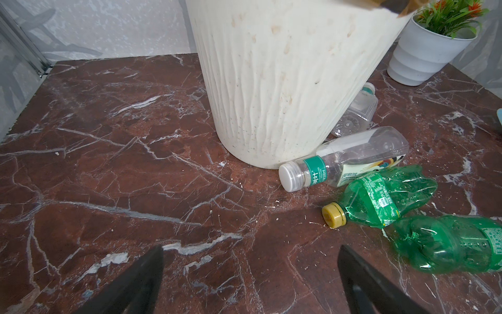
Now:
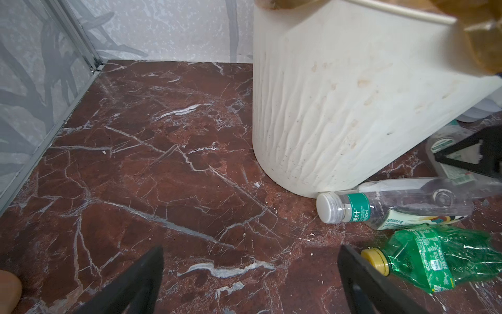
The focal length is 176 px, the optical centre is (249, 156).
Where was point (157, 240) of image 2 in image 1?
[120, 230]
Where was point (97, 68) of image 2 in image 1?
[46, 72]
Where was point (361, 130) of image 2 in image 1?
[291, 82]
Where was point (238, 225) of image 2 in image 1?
[205, 203]
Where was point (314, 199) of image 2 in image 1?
[277, 170]
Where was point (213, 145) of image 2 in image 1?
[176, 133]
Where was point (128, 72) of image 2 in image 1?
[80, 71]
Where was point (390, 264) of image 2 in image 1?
[346, 213]
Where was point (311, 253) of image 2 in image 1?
[277, 218]
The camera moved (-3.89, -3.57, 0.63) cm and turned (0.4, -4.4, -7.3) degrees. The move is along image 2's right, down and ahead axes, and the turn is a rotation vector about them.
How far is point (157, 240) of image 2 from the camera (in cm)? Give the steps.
Match in image 1: (120, 230)
Lens distortion: small, but non-square pixels can throw off triangulation
Depth by eye ≈ 24.5 cm
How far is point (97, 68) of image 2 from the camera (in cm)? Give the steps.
Match in image 1: (46, 72)
Lens distortion: small, but non-square pixels can throw off triangulation
Depth by eye ≈ 47.5 cm
